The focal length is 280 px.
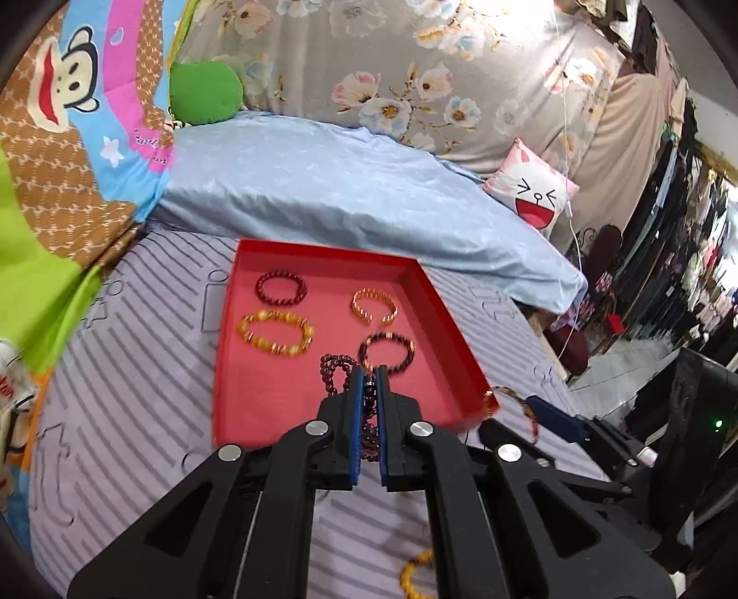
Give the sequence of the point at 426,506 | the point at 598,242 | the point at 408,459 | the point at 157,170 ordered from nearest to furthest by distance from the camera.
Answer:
the point at 408,459 → the point at 426,506 → the point at 157,170 → the point at 598,242

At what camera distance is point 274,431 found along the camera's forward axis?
8.13 inches

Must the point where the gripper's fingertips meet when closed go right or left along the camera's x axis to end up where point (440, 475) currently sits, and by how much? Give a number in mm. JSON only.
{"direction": "right", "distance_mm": 17}

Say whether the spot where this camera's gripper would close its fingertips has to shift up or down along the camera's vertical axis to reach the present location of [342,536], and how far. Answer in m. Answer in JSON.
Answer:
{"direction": "down", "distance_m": 0.145}

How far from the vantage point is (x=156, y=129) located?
0.409 m

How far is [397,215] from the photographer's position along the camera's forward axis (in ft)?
1.779

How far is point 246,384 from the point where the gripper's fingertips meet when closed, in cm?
15.4

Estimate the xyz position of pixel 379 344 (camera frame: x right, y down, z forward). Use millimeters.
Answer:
(12, 51, 319)

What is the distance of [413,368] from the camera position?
1.001ft

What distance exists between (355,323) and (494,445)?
0.221 meters

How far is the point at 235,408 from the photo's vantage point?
0.209 meters

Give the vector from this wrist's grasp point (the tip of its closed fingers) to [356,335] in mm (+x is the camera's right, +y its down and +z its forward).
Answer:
(-14, 6, 188)

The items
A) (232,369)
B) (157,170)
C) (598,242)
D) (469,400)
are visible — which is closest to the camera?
(232,369)

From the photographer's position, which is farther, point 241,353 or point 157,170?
point 157,170

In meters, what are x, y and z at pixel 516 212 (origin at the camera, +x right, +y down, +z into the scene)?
(0.630, -0.372, 1.058)

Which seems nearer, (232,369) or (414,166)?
(232,369)

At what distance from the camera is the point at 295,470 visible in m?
0.057

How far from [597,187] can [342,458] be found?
1631mm

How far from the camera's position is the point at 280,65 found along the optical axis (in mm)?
781

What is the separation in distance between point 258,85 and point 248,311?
3.501 ft

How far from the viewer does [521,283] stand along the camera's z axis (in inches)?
25.33

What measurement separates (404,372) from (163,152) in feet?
2.020

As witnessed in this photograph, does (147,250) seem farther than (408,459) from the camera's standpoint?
Yes

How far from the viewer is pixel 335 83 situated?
88.7cm

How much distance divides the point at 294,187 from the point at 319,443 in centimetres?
50.2

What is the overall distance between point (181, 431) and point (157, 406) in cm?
3.2

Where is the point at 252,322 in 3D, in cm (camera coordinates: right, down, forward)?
(-12.4, 2.5, 28.3)
